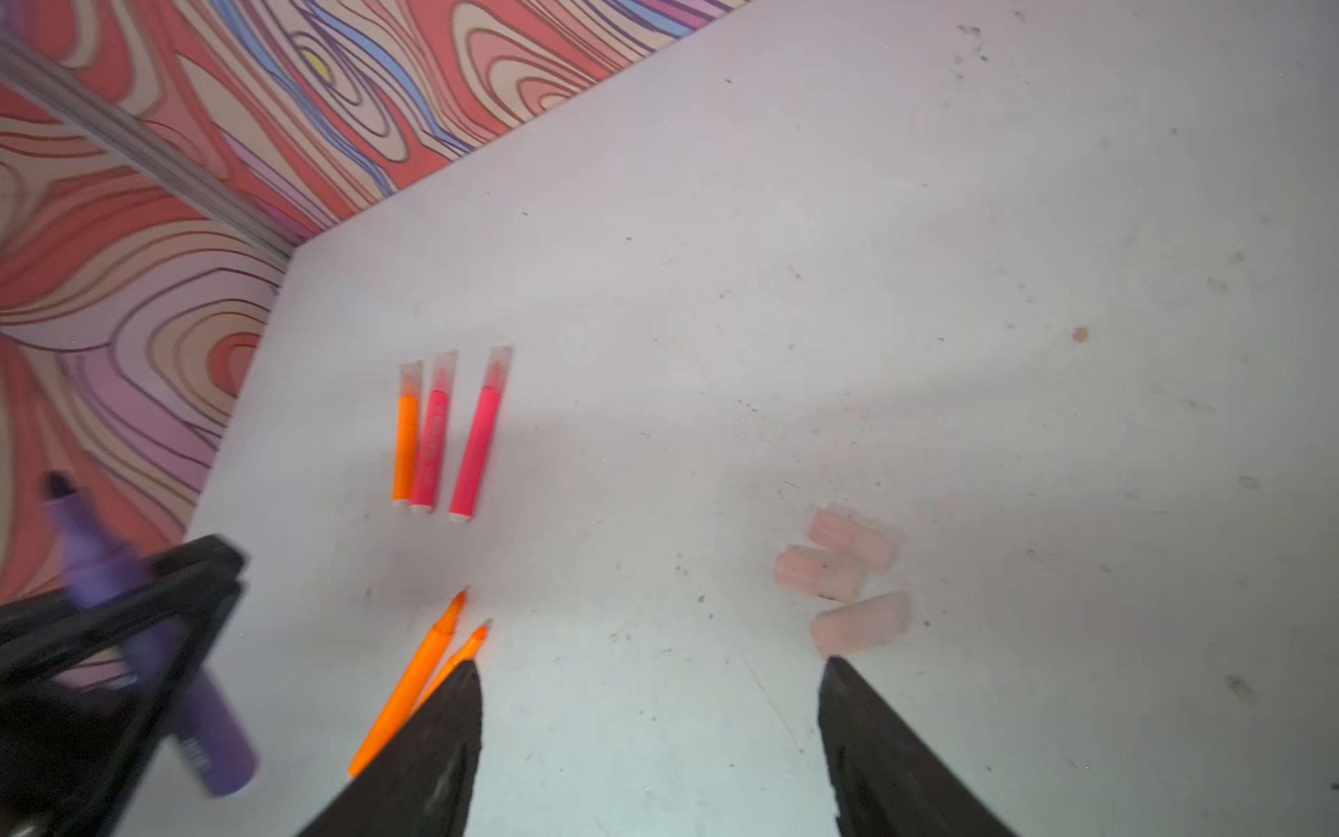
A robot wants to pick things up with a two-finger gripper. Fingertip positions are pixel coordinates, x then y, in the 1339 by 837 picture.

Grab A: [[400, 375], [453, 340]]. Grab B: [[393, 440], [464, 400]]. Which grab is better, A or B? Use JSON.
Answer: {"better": "B", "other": "misses"}

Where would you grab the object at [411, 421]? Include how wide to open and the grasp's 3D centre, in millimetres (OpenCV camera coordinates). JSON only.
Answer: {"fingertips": [[393, 448], [465, 393]], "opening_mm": 85, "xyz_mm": [-191, 3, 411]}

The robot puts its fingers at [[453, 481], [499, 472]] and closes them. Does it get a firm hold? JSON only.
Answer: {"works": true}

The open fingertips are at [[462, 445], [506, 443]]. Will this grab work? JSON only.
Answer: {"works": true}

